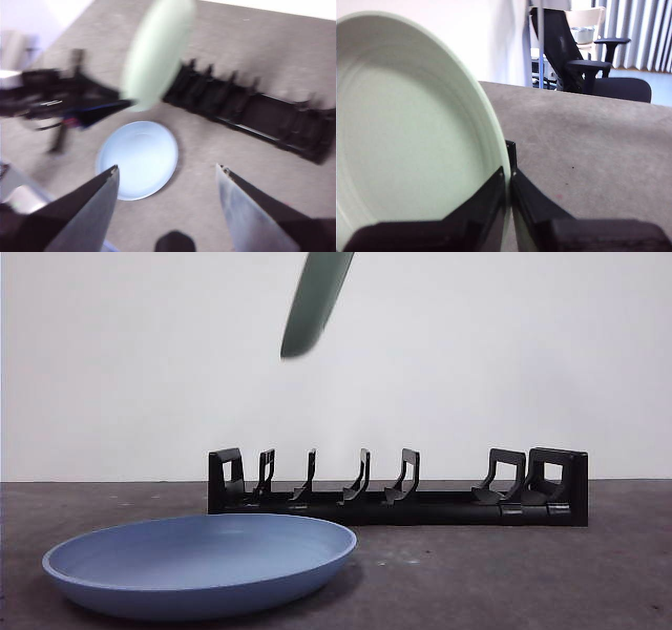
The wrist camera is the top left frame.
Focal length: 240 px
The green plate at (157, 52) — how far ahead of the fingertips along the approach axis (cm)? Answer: approx. 28.5 cm
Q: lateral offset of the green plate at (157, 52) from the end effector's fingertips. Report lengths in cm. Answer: 2.3 cm left
